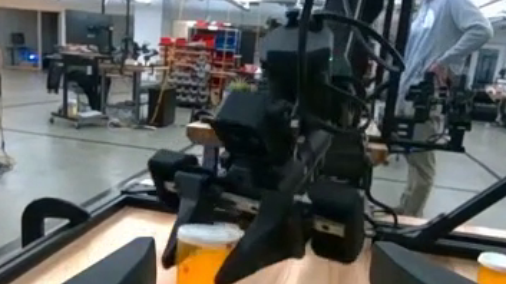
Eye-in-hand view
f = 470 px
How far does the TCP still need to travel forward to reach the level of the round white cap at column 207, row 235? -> 0.215 m
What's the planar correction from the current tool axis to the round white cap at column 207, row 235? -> left 0.027 m, then down 0.098 m
